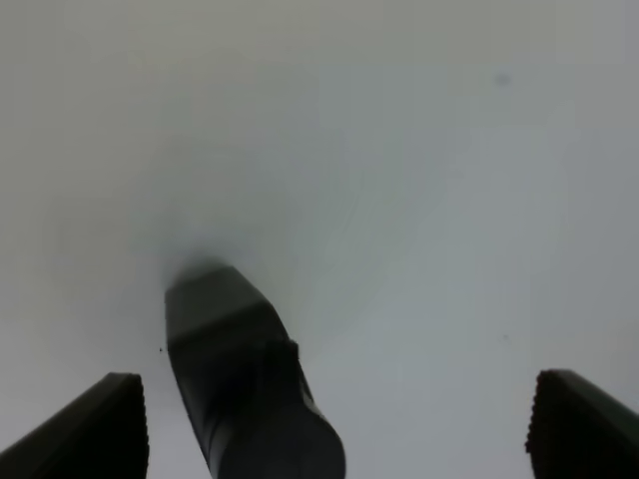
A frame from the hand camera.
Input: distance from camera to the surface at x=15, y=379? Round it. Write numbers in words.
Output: Twenty-five centimetres.
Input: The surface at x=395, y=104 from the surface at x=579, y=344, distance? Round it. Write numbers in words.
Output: Seventeen centimetres.
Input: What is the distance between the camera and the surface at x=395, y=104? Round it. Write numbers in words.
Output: Twenty-eight centimetres.
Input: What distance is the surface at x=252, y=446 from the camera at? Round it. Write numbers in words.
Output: Fifteen centimetres.
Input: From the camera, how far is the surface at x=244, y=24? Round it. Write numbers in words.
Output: Twenty-six centimetres.
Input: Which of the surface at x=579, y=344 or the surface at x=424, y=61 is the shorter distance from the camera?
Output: The surface at x=424, y=61.
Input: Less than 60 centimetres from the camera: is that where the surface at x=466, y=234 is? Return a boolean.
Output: True
